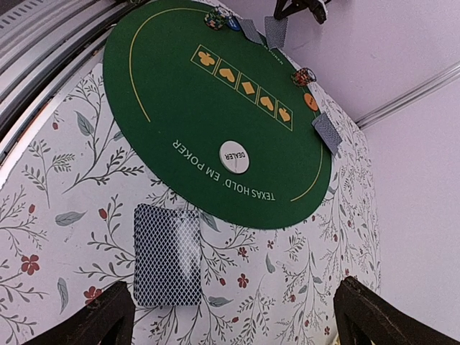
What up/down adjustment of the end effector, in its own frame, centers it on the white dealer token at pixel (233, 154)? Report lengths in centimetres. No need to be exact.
The up/down move of the end effector in its own frame that lines it up with the white dealer token at pixel (233, 154) is 3 centimetres down.
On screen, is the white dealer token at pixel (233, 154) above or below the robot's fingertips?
In the image, the white dealer token at pixel (233, 154) is above the robot's fingertips.
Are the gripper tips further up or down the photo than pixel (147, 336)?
The gripper tips are further up in the photo.
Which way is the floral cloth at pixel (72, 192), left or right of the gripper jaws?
To bring the tool in line with the floral cloth at pixel (72, 192), nudge it left.
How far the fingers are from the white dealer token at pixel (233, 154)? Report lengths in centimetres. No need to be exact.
Measured from the fingertips, the white dealer token at pixel (233, 154) is 25 centimetres away.
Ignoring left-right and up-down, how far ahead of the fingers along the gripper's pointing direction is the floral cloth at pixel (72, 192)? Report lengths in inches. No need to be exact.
Only counting the approach direction, the floral cloth at pixel (72, 192) is forward of the fingertip plane by 4 inches.
